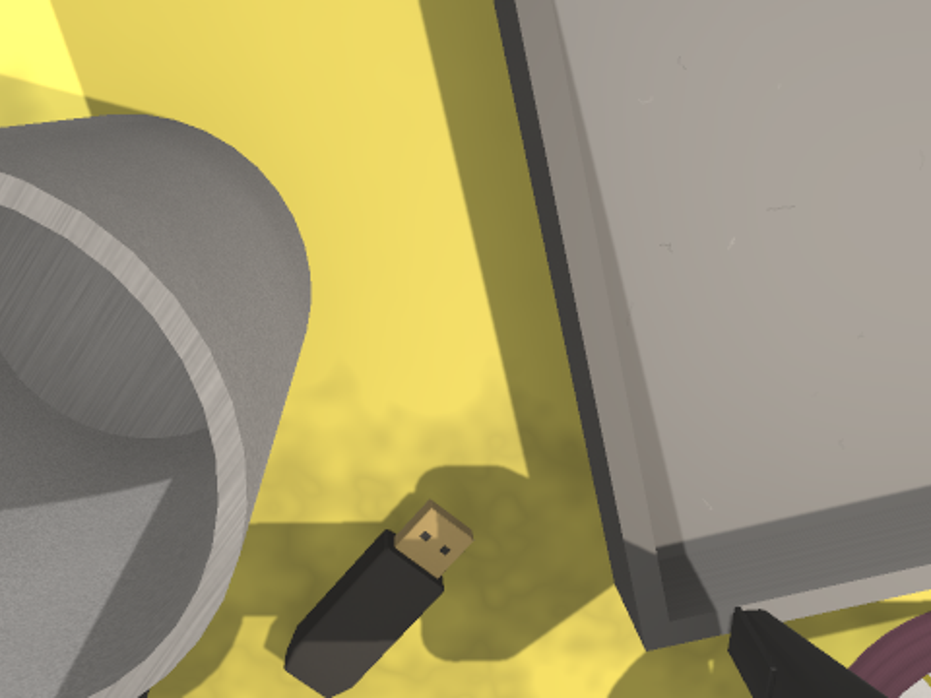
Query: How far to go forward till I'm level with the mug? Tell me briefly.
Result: 18 mm more.
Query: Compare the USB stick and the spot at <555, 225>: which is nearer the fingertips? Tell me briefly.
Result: The nearer one: the USB stick.
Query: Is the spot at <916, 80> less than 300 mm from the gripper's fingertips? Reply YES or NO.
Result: YES.
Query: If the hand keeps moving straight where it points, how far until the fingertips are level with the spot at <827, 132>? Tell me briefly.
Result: Close to 32 mm.
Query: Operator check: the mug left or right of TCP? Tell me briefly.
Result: Looks like left.
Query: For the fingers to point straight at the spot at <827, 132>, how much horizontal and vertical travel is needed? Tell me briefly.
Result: Approximately 71 mm to the right and 88 mm up.
